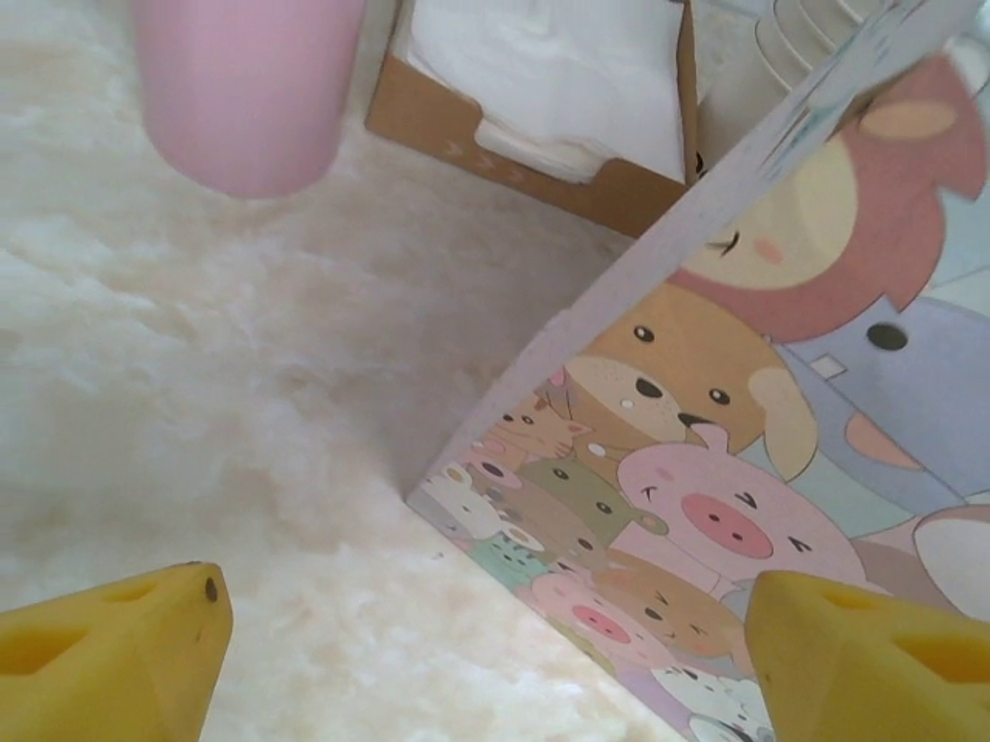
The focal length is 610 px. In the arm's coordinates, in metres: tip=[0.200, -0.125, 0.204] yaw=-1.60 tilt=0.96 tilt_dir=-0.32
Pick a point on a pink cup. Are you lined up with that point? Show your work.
Pink cup: at (245, 78)
Spot straight below the gripper: (312, 640)
Gap right in the picture: about -0.068 m
Gap up in the picture: about 0.220 m
Picture right, in the arm's axes = (cos(yaw), sin(yaw)) = (cos(-1.60), sin(-1.60)) = (-0.029, -1.000)
Picture up, in the arm's axes = (-sin(yaw), cos(yaw)) = (1.000, -0.029)
Move = gap right * picture right + gap up * picture up = -0.068 * (-0.029, -1.000) + 0.220 * (1.000, -0.029) = (0.222, 0.062) m
Target = tip + move = (0.200, -0.125) + (0.222, 0.062) = (0.422, -0.063) m
Distance to move = sqrt(0.222^2 + 0.062^2) = 0.230 m
Lined up (within 0.02 m)? 0.230 >= 0.02, so no
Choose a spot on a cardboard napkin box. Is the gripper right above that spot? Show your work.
Cardboard napkin box: at (421, 115)
Spot straight below the gripper: (312, 640)
Gap right in the picture: about 0.022 m
Gap up in the picture: about 0.285 m
Picture right, in the arm's axes = (cos(yaw), sin(yaw)) = (cos(-1.60), sin(-1.60)) = (-0.029, -1.000)
Picture up, in the arm's axes = (-sin(yaw), cos(yaw)) = (1.000, -0.029)
Move = gap right * picture right + gap up * picture up = 0.022 * (-0.029, -1.000) + 0.285 * (1.000, -0.029) = (0.284, -0.030) m
Target = tip + move = (0.200, -0.125) + (0.284, -0.030) = (0.484, -0.155) m
Distance to move = sqrt(0.284^2 + (-0.030)^2) = 0.286 m
Lined up (within 0.02 m)? 0.286 >= 0.02, so no
